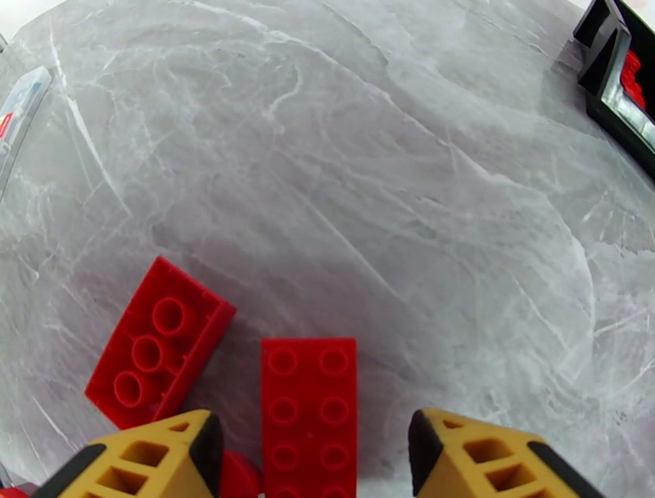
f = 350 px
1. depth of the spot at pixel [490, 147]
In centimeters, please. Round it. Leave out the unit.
15
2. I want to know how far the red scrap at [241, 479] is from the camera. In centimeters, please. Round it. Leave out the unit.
9
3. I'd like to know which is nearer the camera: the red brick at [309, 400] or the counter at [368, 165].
red brick
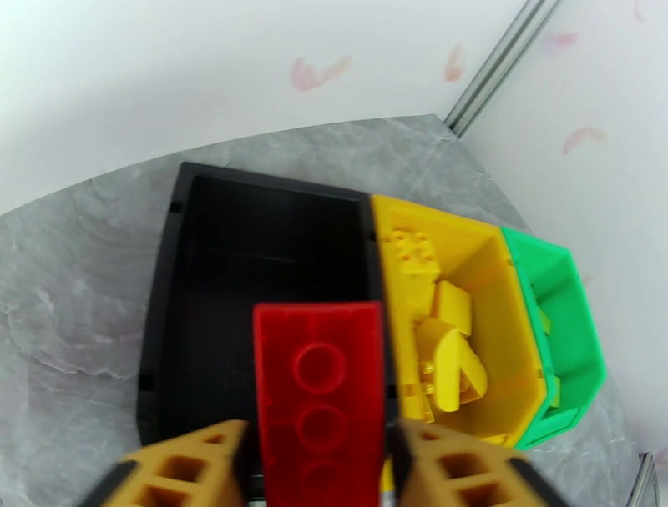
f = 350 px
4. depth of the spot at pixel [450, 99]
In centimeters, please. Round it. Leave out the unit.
47
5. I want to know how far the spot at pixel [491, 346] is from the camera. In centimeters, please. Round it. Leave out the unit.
24
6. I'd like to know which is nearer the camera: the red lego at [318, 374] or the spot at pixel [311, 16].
red lego at [318, 374]
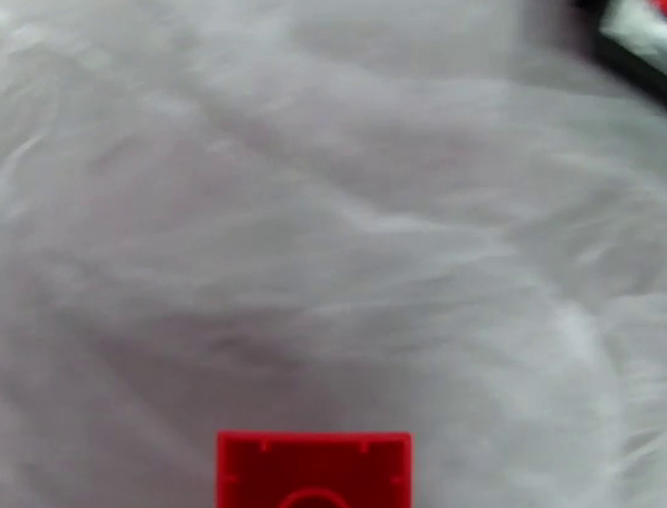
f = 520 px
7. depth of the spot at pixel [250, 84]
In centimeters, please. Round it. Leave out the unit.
15
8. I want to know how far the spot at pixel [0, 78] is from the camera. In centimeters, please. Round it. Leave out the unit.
14
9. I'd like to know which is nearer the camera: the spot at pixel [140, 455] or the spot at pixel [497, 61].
spot at pixel [140, 455]
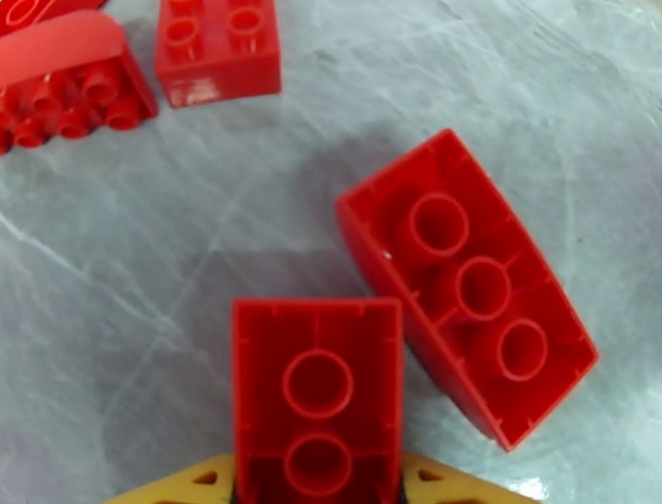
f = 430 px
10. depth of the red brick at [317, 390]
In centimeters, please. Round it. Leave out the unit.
8
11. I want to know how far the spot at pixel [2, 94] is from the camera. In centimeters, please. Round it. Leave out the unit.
8
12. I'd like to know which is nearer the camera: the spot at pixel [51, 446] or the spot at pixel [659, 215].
spot at pixel [51, 446]
